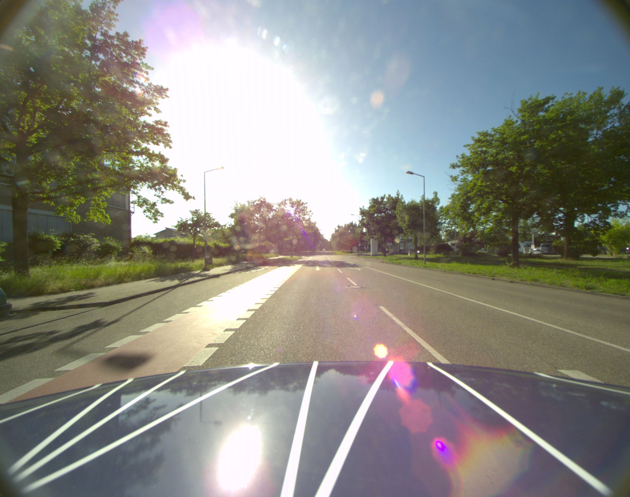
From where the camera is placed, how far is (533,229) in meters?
11.6

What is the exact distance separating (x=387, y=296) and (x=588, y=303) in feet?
21.0

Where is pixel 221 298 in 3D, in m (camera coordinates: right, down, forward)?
(-3.49, 1.75, 8.12)

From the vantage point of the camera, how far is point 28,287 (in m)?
7.99

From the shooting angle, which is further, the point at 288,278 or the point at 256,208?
the point at 256,208

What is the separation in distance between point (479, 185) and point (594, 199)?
462cm

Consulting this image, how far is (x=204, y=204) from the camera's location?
1865 cm

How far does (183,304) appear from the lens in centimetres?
736

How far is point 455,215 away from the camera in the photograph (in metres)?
15.2

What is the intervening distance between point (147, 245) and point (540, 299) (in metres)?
30.1

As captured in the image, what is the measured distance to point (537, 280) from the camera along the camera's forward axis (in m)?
10.6

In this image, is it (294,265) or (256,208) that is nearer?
(294,265)

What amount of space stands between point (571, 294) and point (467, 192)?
7865mm

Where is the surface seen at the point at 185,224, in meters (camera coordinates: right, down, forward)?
(-11.99, -2.40, 20.21)

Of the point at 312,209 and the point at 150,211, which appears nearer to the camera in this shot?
the point at 150,211

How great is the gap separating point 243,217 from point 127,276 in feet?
70.8

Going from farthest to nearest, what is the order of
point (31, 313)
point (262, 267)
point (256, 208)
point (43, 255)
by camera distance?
point (256, 208) → point (262, 267) → point (43, 255) → point (31, 313)

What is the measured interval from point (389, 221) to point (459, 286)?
27476mm

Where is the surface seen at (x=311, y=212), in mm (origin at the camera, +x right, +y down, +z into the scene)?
(-878, -6707, 38354)

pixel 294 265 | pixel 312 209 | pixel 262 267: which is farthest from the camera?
pixel 312 209

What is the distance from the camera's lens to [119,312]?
21.7ft

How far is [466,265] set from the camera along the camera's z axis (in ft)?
58.9

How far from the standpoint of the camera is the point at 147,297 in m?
8.57
